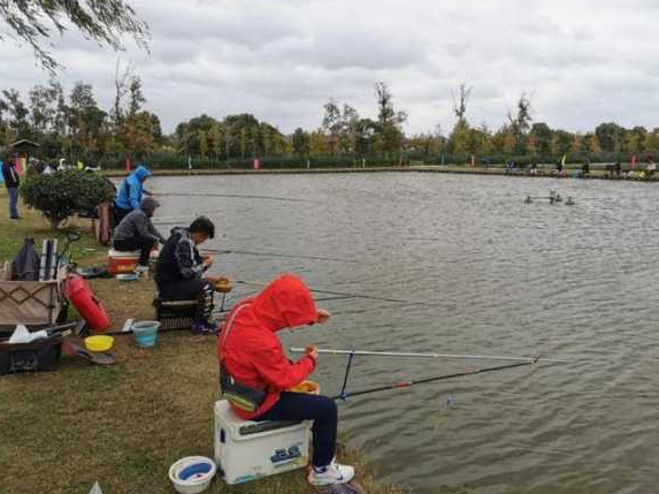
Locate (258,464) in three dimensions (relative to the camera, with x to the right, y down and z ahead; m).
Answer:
(-0.42, 1.29, 3.48)

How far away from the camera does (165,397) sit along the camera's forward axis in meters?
4.64

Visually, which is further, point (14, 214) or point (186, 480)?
point (14, 214)

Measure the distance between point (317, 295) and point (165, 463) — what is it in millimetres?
5197

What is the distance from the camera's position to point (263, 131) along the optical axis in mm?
63487

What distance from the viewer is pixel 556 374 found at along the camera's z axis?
5.95 metres

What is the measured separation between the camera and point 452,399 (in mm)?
5379

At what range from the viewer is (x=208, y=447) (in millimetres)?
3933

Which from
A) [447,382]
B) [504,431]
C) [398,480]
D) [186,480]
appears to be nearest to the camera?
[186,480]

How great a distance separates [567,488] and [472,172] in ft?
152

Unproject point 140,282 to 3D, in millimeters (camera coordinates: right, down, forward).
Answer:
(-2677, 506, 8336)

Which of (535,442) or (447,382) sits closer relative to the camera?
(535,442)

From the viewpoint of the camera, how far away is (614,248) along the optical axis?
527 inches

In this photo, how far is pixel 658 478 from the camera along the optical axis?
4222 mm

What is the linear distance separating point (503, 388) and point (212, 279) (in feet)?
10.6

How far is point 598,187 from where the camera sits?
32.4 metres

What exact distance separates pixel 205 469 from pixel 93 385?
1.74m

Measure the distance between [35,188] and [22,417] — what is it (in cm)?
827

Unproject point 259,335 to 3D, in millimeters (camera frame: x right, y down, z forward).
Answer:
(-377, 476, 3156)

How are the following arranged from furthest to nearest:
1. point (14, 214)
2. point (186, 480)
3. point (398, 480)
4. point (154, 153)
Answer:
point (154, 153) → point (14, 214) → point (398, 480) → point (186, 480)

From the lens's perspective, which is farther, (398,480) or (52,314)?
(52,314)

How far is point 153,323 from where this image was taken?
19.1 feet

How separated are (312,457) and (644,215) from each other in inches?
758
